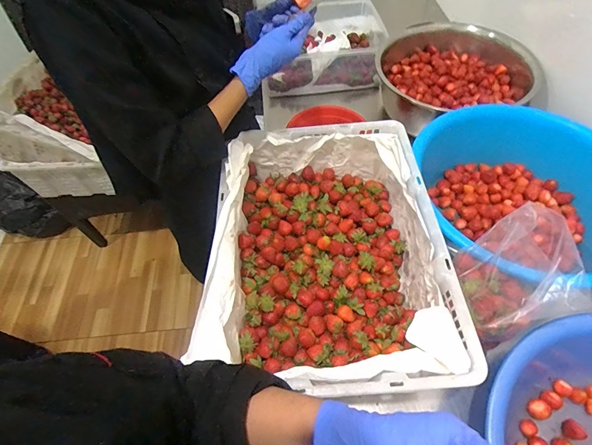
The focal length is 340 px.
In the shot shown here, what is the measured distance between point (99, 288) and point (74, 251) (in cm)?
21.4

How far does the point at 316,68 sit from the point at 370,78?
0.158 meters

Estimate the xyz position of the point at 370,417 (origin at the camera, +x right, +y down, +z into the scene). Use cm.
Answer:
(6.0, 15.7, 27.6)

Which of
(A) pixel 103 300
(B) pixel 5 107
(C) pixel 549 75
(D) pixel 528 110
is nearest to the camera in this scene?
(D) pixel 528 110

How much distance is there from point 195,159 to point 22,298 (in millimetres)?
990

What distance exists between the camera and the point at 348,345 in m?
0.538

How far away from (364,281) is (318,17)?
3.255ft

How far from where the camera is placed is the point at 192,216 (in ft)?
5.136

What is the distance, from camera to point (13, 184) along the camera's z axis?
1.346m

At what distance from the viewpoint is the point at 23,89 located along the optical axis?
1147mm

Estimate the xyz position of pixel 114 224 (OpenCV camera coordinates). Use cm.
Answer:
(-79.9, 0.7, 150.6)

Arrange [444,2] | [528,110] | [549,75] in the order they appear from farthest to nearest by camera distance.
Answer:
[444,2] → [549,75] → [528,110]

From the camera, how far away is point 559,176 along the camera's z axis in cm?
70.6

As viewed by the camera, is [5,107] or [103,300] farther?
[103,300]

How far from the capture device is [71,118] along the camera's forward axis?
109.3 centimetres

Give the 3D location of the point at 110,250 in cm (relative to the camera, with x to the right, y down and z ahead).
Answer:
(-83.9, 12.5, 155.1)

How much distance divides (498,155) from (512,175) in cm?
5.4

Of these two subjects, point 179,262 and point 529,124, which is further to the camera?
point 179,262

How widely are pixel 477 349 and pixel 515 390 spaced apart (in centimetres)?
18.8

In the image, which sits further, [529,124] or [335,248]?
[529,124]

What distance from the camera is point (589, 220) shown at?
648 mm

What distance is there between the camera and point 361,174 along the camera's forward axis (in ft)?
2.498

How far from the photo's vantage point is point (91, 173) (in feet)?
3.430
